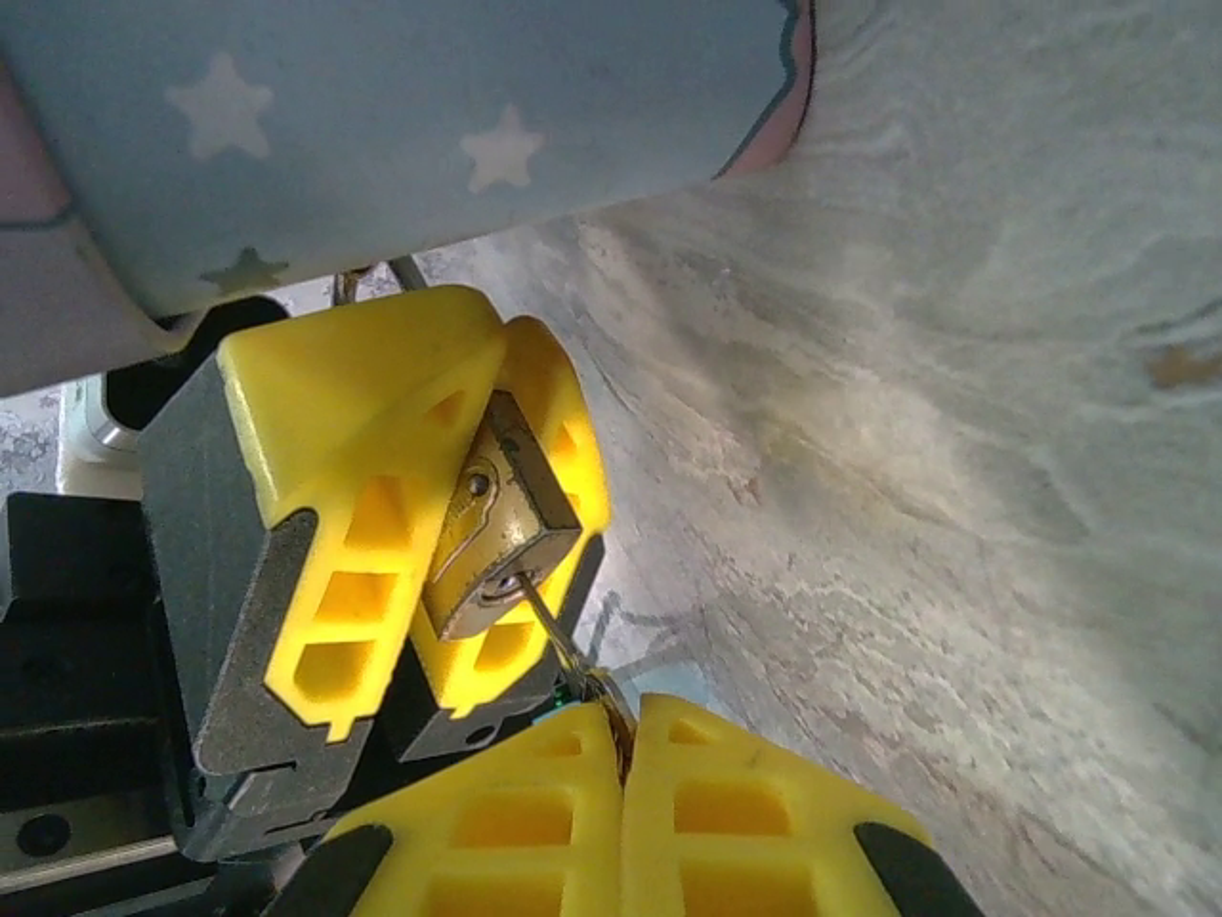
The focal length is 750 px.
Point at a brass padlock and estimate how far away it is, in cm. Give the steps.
Location: (501, 522)
Edges: (449, 507), (572, 548)
Size in pixels = √((572 - 449)² + (548 - 507)²) = 130 px
True size ≈ 1.8 cm
Depth = focal length · true size / size in pixels = 750 · 1.8 / 130 = 10.4 cm
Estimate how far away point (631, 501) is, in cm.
18.3
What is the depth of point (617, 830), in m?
0.063
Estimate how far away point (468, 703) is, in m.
0.119
